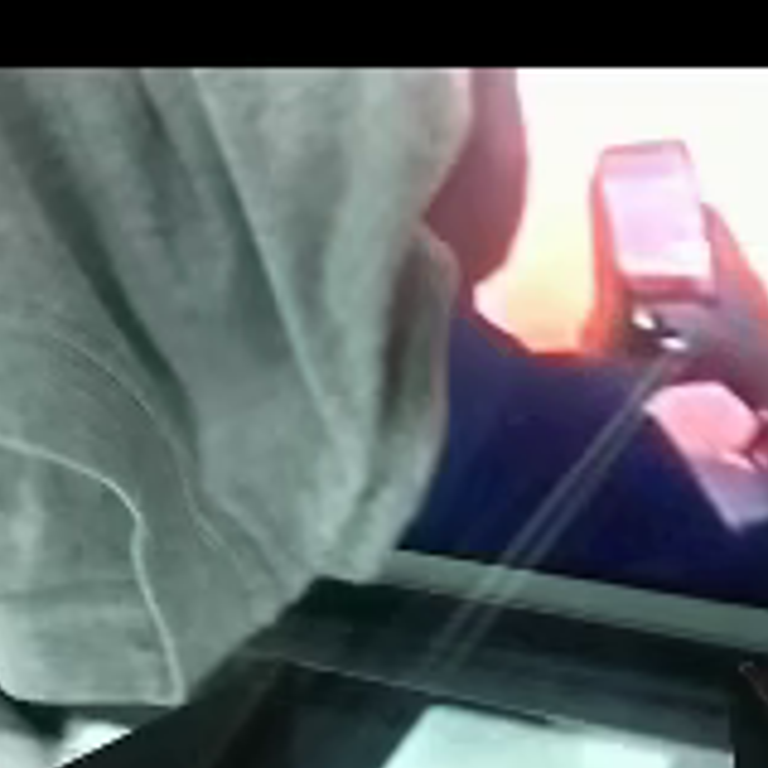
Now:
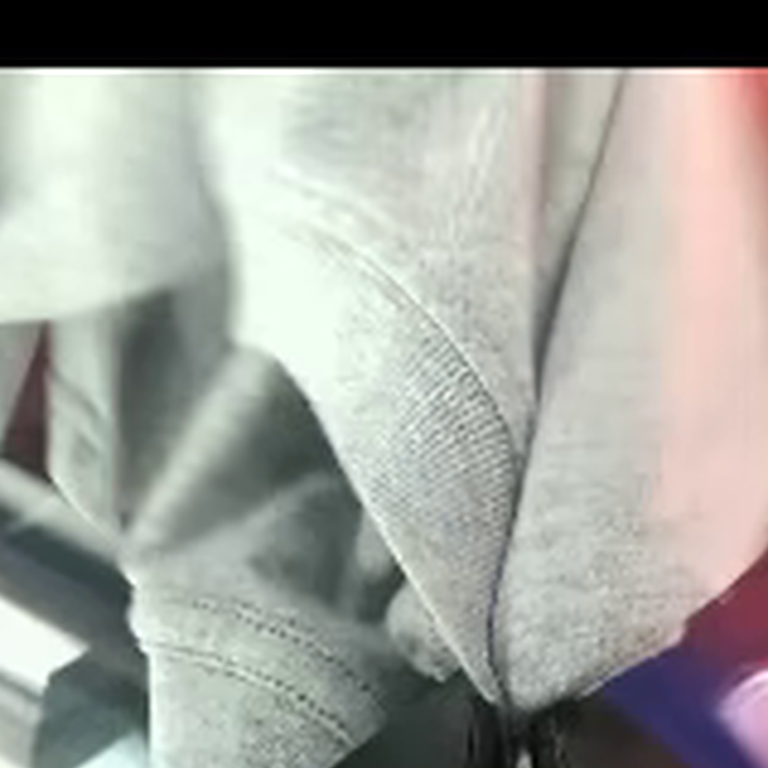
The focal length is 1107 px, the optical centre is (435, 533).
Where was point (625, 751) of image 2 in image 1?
on the gripper
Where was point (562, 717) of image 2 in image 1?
on the gripper
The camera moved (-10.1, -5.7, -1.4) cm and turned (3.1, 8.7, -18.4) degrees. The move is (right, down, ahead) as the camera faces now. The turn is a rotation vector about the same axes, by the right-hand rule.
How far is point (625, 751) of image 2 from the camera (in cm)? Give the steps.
In image 1: it moves with the camera, so can't triangulate
Depth ≈ 13.0 cm
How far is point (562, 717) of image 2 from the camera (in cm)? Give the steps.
In image 1: it moves with the camera, so can't triangulate
Depth ≈ 14.4 cm
